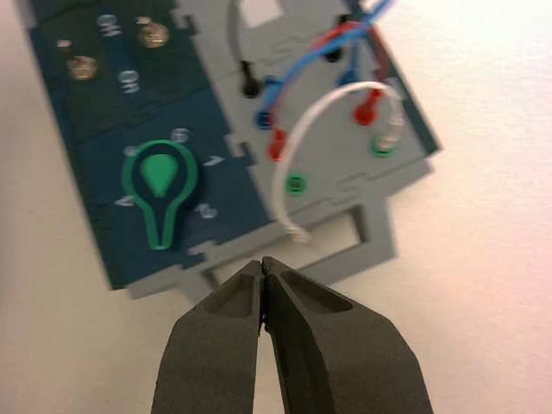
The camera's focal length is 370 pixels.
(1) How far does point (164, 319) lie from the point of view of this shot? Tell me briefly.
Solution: Approximately 30.2 centimetres.
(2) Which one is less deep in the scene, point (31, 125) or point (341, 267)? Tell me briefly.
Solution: point (341, 267)
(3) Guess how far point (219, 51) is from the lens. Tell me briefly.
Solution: Somewhere near 23.8 centimetres.
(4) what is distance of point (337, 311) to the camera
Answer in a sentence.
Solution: It's 9.3 centimetres away.
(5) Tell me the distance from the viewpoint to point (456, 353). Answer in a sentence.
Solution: The depth is 29.3 centimetres.
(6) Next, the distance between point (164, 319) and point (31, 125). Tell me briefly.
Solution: Somewhere around 22.4 centimetres.
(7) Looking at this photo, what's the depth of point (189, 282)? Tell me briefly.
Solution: Estimated at 21.9 centimetres.
